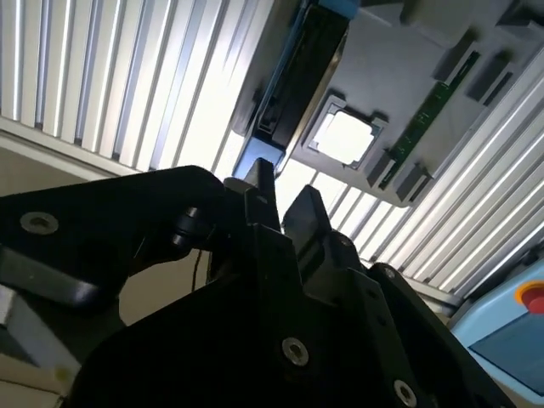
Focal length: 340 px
Give me the depth of the surface at (301, 307).
0.075 m, roughly.
Estimate the camera's range to the surface at (144, 53).
Close to 0.300 m.
What's the depth of the surface at (256, 37) in this frame?
Looks like 0.288 m.
From this vantage point, how far off is the surface at (29, 320)?
Somewhere near 0.061 m.
From where the camera stands, is the surface at (459, 80) or the surface at (394, 151) closer?
I'd say the surface at (459, 80).
In this picture, how far from the camera is the surface at (478, 201)?
The camera is 0.360 m from the surface at (478, 201).
